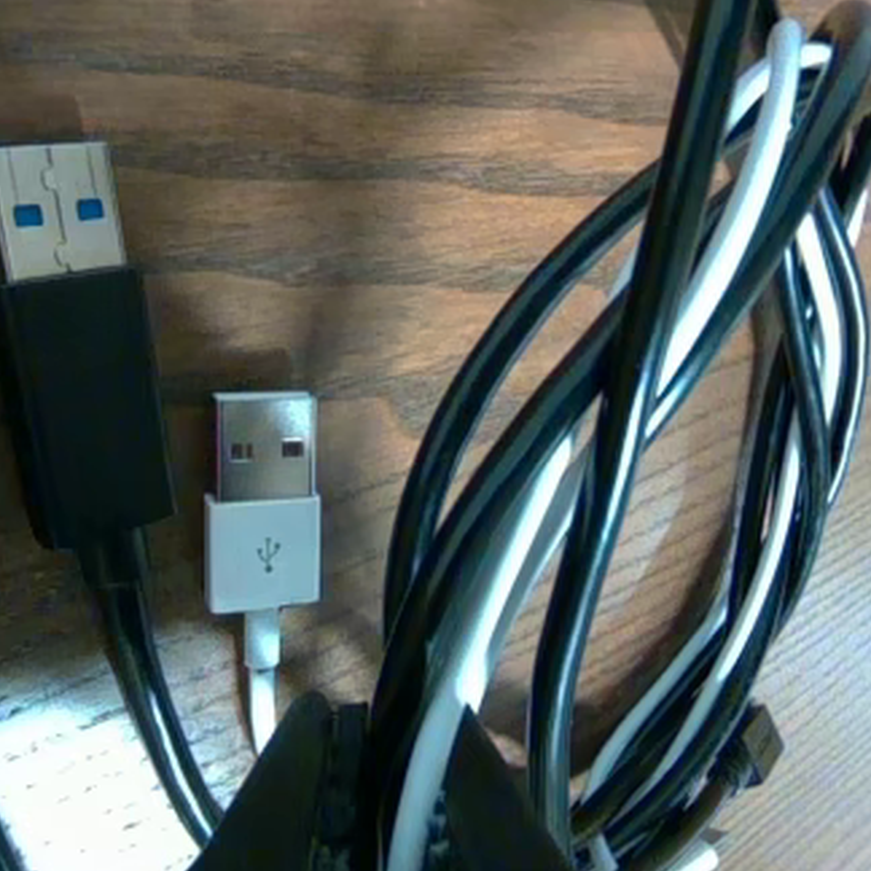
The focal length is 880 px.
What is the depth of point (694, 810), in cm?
16.2
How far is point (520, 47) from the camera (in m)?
0.122
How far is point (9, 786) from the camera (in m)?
0.098
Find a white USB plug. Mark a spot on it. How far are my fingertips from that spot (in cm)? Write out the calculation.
Where the fingertips would meet: pixel (373, 740), depth ~ 9.5 cm
White USB plug: pixel (264, 506), depth ~ 10.4 cm
Forward = object depth - fingertip depth = 10.4 - 9.5 = 0.9 cm
Right of the fingertips ~ -1.3 cm
Down from the fingertips ~ -2.5 cm
Straight-line distance = sqrt(forward**2 + right**2 + down**2) = sqrt(0.9**2 + (-1.3)**2 + (-2.5)**2) = 3.0 cm
